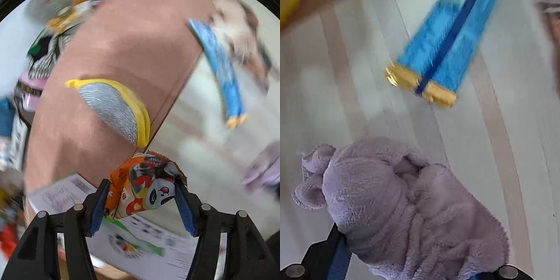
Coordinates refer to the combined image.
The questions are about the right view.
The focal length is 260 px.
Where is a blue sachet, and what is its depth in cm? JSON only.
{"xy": [462, 25], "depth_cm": 14.1}
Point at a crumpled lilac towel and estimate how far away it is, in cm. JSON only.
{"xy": [403, 215], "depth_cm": 9.7}
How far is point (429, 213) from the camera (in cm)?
9.7
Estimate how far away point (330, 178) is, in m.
0.10
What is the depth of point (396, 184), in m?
0.10
